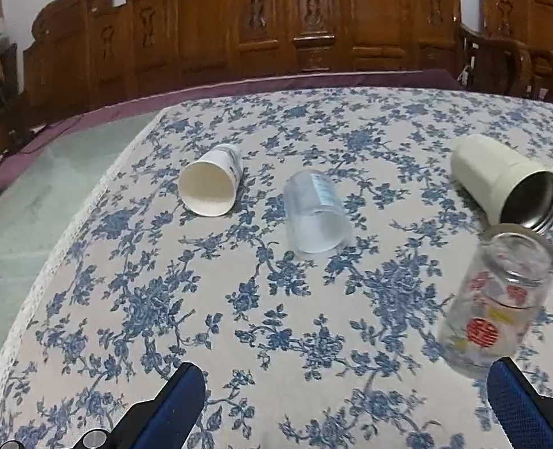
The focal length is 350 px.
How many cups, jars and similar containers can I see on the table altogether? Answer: There are four containers on the table.
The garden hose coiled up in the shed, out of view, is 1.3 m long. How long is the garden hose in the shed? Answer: 1.3 m
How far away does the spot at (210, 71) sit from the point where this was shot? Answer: 136.5 centimeters.
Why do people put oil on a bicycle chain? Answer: Oil reduces friction and wear and helps keep the chain from rusting.
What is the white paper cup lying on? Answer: It is lying on a tablecloth with a blue floral pattern.
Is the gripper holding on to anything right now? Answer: No, nothing.
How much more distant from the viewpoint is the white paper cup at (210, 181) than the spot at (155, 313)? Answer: 8.5 centimeters.
